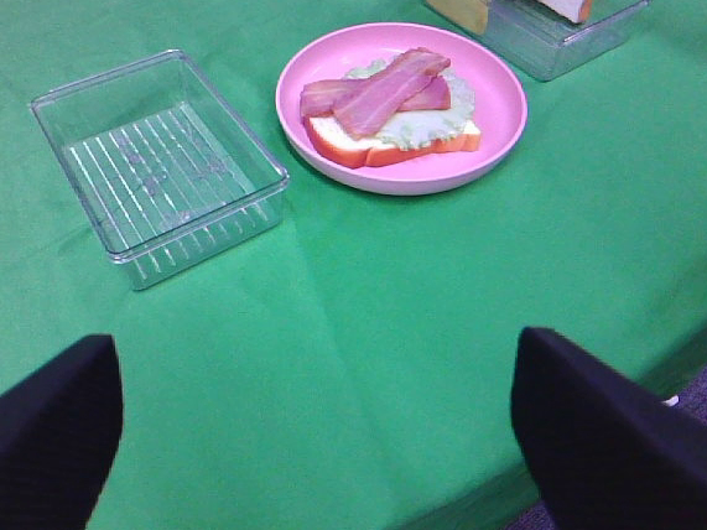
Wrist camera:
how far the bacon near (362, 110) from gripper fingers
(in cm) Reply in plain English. Measured from the fingertips, the bacon near (362, 110) is 40 centimeters away.
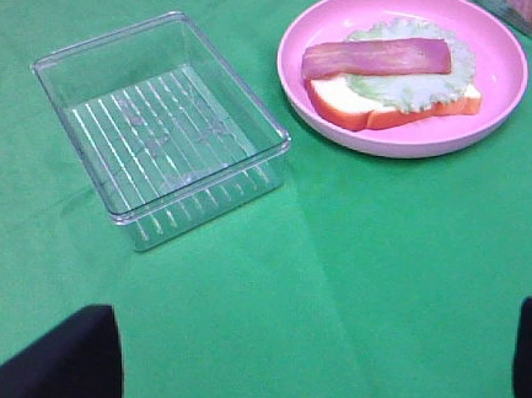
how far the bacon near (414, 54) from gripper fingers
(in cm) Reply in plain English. Measured from the fingertips, the bacon near (414, 54) is 43 centimeters away.
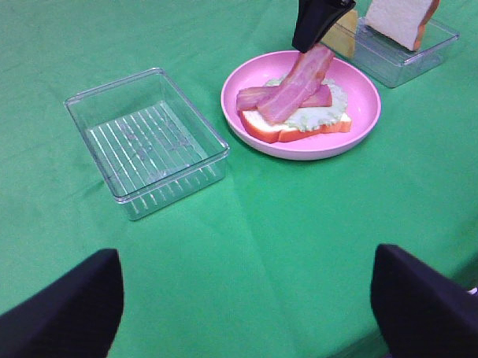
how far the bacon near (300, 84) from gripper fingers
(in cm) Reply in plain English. Measured from the fingertips, the bacon near (300, 84) is 43 centimeters away.
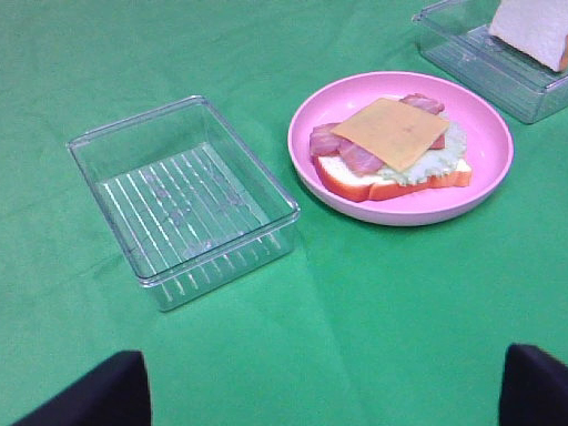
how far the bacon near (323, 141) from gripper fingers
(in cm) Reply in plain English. Measured from the fingertips, the bacon near (323, 141) is 42 centimeters away.
